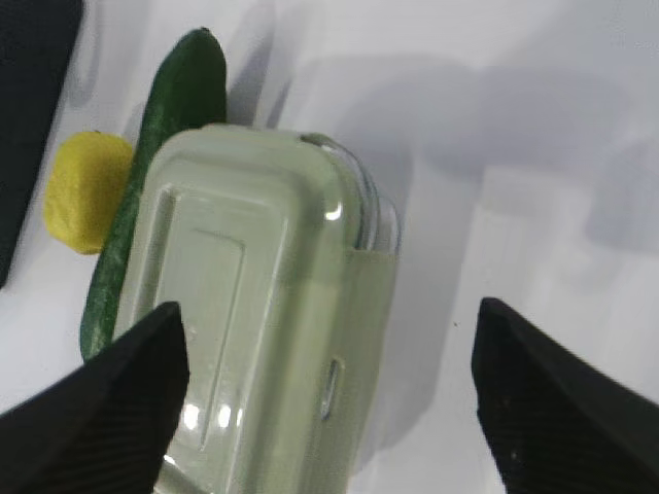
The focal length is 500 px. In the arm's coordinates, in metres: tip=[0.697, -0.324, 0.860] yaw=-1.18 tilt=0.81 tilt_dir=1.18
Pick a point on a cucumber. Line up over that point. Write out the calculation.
Cucumber: at (188, 90)
Going straight down, the gripper lands at: (441, 317)
Gap right in the image ~ -0.107 m
Gap up in the image ~ 0.100 m
Image right, in the arm's axes = (cos(yaw), sin(yaw)) = (cos(-1.18), sin(-1.18)) = (0.381, -0.925)
Image up, in the arm's axes = (-sin(yaw), cos(yaw)) = (0.925, 0.381)
Move = gap right * image right + gap up * image up = -0.107 * (0.381, -0.925) + 0.100 * (0.925, 0.381) = (0.052, 0.137) m
Target = tip + move = (0.697, -0.324) + (0.052, 0.137) = (0.749, -0.187) m
Distance to move = sqrt(0.052**2 + 0.137**2) = 0.147 m
Lined up already (within 0.02 m)? 0.147 >= 0.02, so no
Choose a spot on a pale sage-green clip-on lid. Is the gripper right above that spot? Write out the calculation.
Pale sage-green clip-on lid: at (254, 220)
Going straight down, the gripper lands at: (441, 317)
Gap right in the image ~ -0.036 m
Gap up in the image ~ 0.032 m
Image right, in the arm's axes = (cos(yaw), sin(yaw)) = (cos(-1.18), sin(-1.18)) = (0.381, -0.925)
Image up, in the arm's axes = (-sin(yaw), cos(yaw)) = (0.925, 0.381)
Move = gap right * image right + gap up * image up = -0.036 * (0.381, -0.925) + 0.032 * (0.925, 0.381) = (0.016, 0.045) m
Target = tip + move = (0.697, -0.324) + (0.016, 0.045) = (0.713, -0.279) m
Distance to move = sqrt(0.016**2 + 0.045**2) = 0.048 m
Lined up (within 0.02 m)? 0.048 >= 0.02, so no
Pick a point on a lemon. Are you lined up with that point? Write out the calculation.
Lemon: at (88, 180)
Going straight down, the gripper lands at: (441, 317)
Gap right in the image ~ -0.186 m
Gap up in the image ~ 0.068 m
Image right, in the arm's axes = (cos(yaw), sin(yaw)) = (cos(-1.18), sin(-1.18)) = (0.381, -0.925)
Image up, in the arm's axes = (-sin(yaw), cos(yaw)) = (0.925, 0.381)
Move = gap right * image right + gap up * image up = -0.186 * (0.381, -0.925) + 0.068 * (0.925, 0.381) = (-0.008, 0.198) m
Target = tip + move = (0.697, -0.324) + (-0.008, 0.198) = (0.689, -0.126) m
Distance to move = sqrt((-0.008)**2 + 0.198**2) = 0.198 m
Lined up (within 0.02 m)? 0.198 >= 0.02, so no
